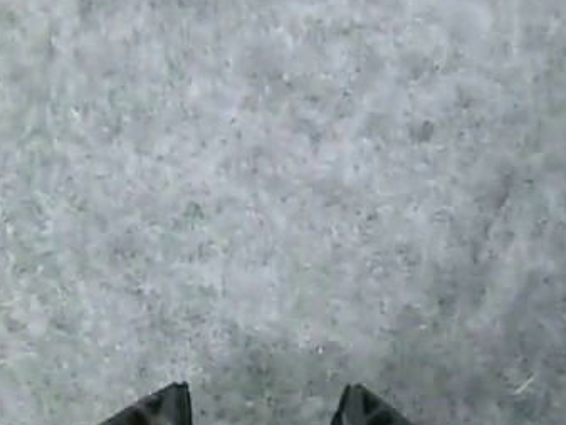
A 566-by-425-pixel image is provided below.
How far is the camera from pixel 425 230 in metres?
0.159

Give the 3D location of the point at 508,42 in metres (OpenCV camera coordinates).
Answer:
(0.049, -0.037, 0.175)

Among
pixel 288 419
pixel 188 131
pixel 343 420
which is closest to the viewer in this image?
pixel 343 420

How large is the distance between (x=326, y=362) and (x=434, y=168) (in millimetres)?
48

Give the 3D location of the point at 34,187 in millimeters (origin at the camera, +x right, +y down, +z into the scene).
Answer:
(-52, -5, 158)

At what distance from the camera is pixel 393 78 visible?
0.561 feet

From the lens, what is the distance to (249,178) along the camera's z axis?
162 mm

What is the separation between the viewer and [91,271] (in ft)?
0.502

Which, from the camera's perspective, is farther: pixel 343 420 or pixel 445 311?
pixel 445 311

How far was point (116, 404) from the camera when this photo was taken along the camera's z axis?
0.472ft

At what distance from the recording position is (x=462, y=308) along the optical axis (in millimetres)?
153

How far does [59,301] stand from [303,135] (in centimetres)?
6.2

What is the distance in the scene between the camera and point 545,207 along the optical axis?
16.2 cm

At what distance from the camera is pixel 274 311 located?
5.99 inches

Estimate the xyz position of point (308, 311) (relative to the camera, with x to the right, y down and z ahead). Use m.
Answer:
(0.005, 0.020, 0.152)

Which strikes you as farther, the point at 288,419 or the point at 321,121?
the point at 321,121

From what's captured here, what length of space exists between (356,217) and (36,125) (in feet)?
0.234

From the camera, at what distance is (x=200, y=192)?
16.0 centimetres

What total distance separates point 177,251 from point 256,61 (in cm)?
4.7

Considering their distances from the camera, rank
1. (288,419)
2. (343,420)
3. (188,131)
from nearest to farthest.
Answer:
(343,420)
(288,419)
(188,131)

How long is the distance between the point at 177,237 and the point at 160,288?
11mm

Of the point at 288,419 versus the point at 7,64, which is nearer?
the point at 288,419

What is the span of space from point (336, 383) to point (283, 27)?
0.080 meters
